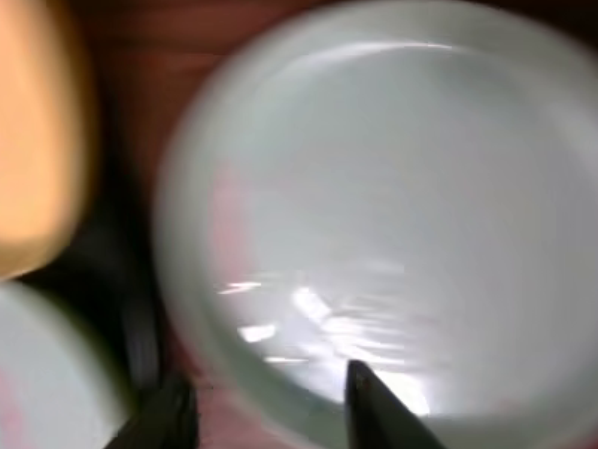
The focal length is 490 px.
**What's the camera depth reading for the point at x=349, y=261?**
21 centimeters

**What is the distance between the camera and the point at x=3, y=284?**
25 centimeters

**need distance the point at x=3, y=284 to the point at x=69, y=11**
15 centimeters

